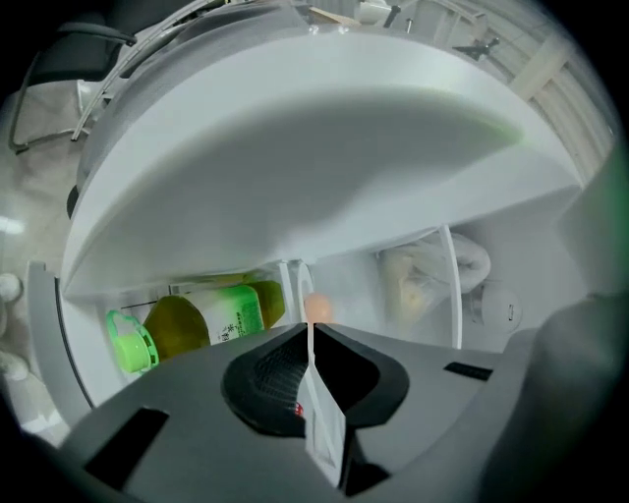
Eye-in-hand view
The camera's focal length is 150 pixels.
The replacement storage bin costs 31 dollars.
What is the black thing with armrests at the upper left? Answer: A chair
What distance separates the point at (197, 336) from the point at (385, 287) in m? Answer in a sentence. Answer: I'd say 0.437 metres.
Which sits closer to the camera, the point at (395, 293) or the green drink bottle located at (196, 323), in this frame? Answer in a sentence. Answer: The green drink bottle located at (196, 323) is nearer.
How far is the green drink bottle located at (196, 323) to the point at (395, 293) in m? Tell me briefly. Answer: Roughly 0.404 metres.
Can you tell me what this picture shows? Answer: A wide-angle view from above a gripper shows it over a white, divided compartment holding a bottle of yellow-green liquid and some other items, with a chair on the floor in the background.
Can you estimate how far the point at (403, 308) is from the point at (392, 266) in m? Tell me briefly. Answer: About 0.111 metres.
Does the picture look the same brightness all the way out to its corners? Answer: No, the corners are dark
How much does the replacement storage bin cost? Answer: The replacement storage bin costs 31 dollars.
